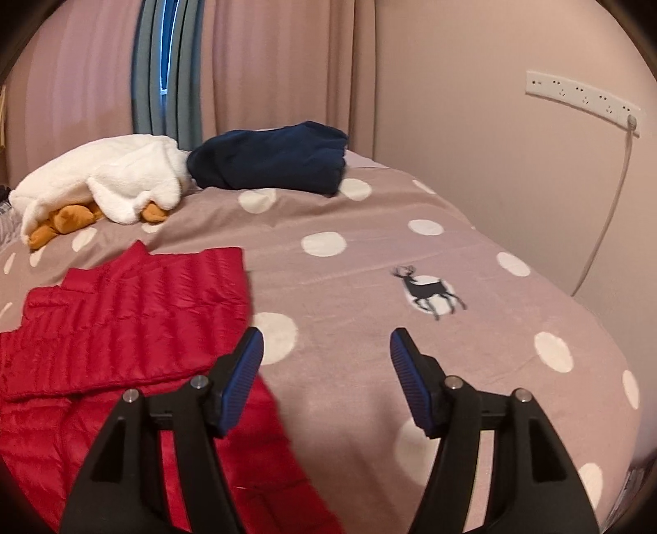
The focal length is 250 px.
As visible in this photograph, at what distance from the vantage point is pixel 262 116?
3.373ft

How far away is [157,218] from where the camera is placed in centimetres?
37.6

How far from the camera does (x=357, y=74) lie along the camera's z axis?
1.030 metres

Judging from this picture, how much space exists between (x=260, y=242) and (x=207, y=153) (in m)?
0.240

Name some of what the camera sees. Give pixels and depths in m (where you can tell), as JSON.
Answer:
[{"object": "white fleece garment", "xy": [107, 181]}, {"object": "taupe blanket", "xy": [370, 230], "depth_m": 0.433}, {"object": "power strip", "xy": [583, 99]}, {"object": "jacket", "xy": [123, 325], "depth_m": 0.202}, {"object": "folded navy garment", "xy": [271, 158], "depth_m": 0.454}]

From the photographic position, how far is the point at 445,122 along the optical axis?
82.4cm

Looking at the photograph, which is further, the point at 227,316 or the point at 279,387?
the point at 227,316

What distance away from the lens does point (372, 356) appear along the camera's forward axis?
226mm

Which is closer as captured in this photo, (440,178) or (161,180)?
(161,180)

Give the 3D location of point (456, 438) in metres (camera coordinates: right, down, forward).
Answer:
(0.035, 0.045, 0.051)

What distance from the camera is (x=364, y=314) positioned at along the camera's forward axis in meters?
0.272

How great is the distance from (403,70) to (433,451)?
4.540 feet

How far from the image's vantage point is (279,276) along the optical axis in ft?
1.080

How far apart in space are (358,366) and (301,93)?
1.256m

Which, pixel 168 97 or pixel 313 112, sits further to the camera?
pixel 313 112

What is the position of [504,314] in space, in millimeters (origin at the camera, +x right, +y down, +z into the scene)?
(224, 55, 260)

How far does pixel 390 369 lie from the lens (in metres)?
0.213

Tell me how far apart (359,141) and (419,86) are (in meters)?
0.476
